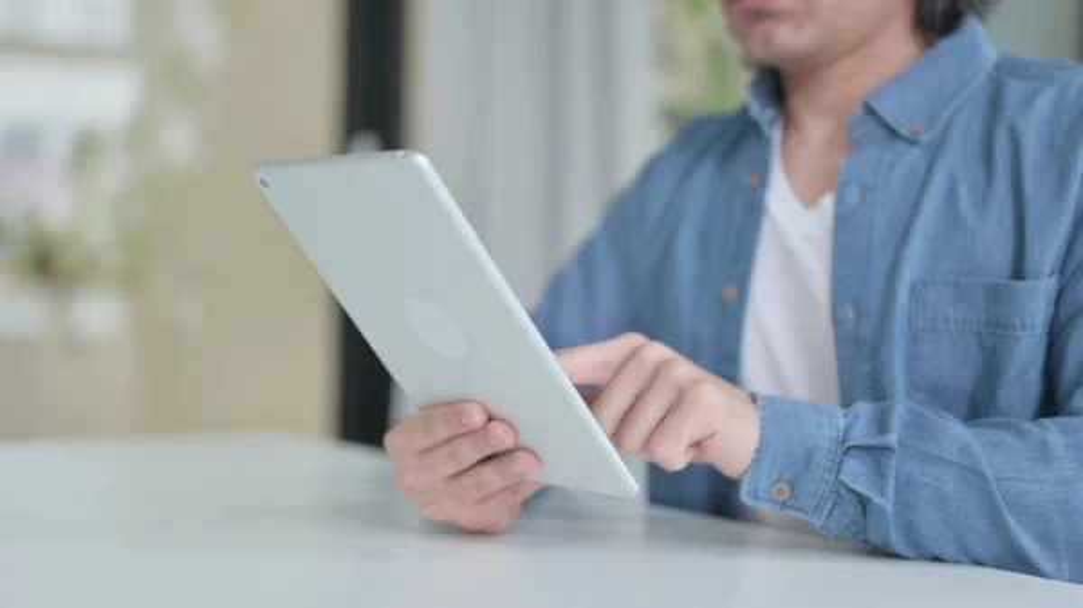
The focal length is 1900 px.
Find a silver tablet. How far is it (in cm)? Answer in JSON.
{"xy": [439, 304], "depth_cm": 107.5}
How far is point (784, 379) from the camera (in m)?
1.386
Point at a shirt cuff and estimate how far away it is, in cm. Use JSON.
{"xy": [795, 459], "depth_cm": 113.3}
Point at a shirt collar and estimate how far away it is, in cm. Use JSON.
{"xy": [907, 89], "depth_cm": 134.7}
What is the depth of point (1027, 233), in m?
1.235
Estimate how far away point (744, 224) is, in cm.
142.4
